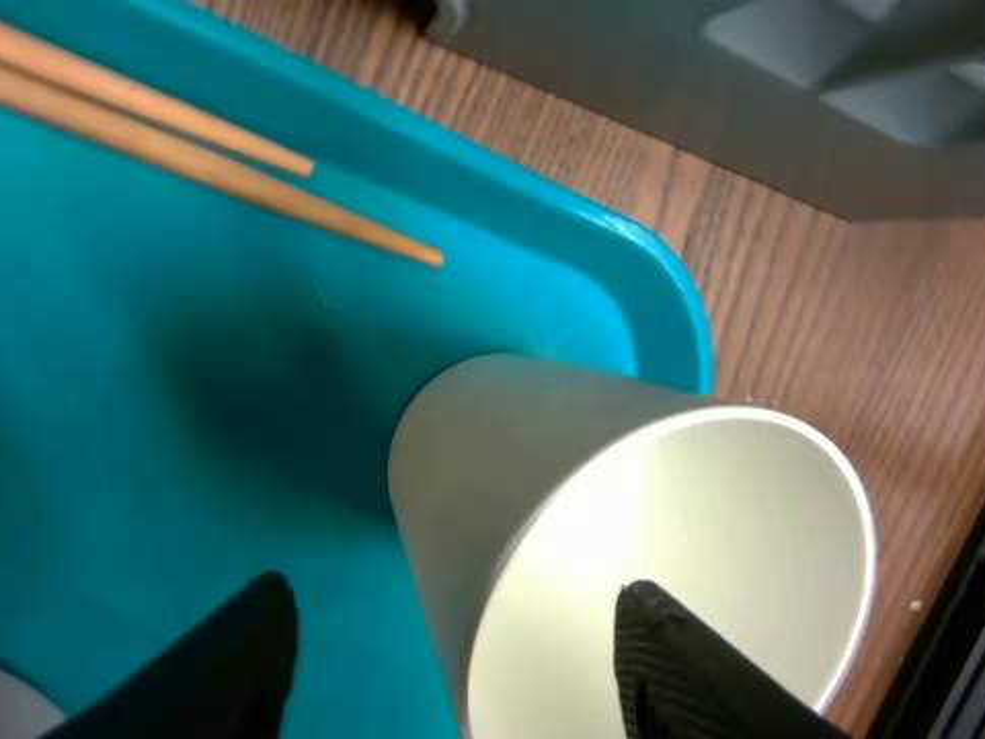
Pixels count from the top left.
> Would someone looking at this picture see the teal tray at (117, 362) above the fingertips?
yes
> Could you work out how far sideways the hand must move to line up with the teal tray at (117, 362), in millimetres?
74 left
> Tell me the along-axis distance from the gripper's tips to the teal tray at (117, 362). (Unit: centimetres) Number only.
6
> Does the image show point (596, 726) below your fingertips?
yes
